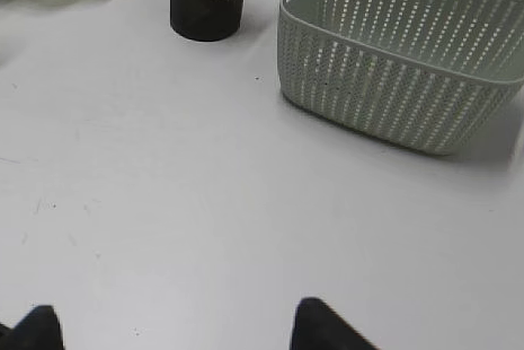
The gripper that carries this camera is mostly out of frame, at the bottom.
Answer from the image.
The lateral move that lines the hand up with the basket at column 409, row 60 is 177 mm right.
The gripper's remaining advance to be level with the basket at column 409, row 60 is 323 mm.
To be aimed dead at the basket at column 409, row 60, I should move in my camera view up.
